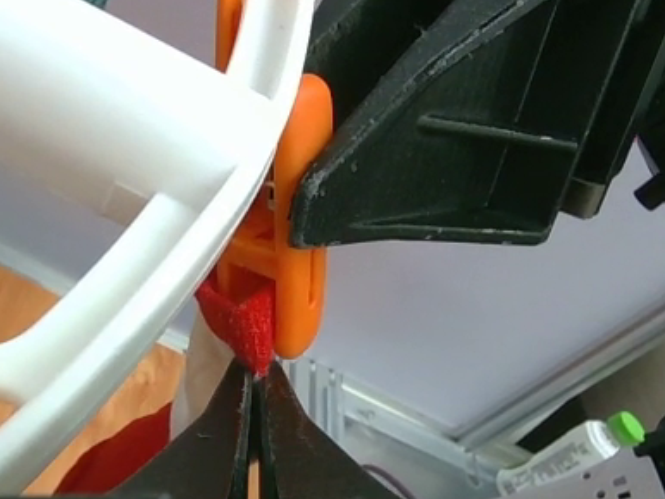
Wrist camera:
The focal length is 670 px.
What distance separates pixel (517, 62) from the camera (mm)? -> It's about 146 millimeters away.
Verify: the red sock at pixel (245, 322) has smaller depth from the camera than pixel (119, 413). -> yes
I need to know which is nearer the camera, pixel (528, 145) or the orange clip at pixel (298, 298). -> The orange clip at pixel (298, 298) is nearer the lens.
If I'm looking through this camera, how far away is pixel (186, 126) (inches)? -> 4.1 inches from the camera.
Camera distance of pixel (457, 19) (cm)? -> It's roughly 13.1 centimeters from the lens.
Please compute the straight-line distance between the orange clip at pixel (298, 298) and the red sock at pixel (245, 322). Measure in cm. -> Roughly 1.1 centimeters in a straight line.
